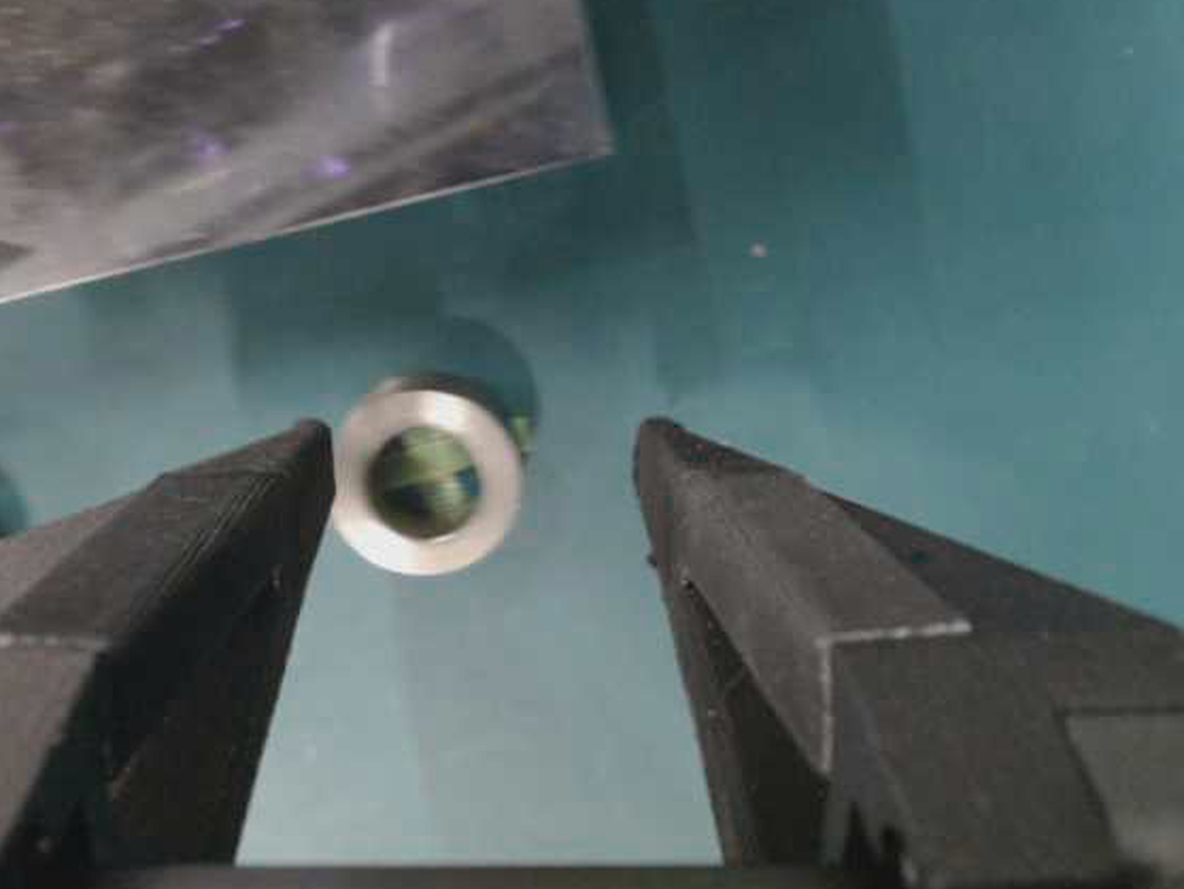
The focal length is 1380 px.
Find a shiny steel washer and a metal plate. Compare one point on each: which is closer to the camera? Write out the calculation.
Shiny steel washer: pixel (434, 403), depth: about 17.8 cm
Metal plate: pixel (90, 79), depth: about 14.9 cm
Depths: 14.9 < 17.8
Closer: metal plate
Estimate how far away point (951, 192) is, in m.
0.174
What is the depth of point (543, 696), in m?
0.192
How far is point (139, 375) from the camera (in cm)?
18.2
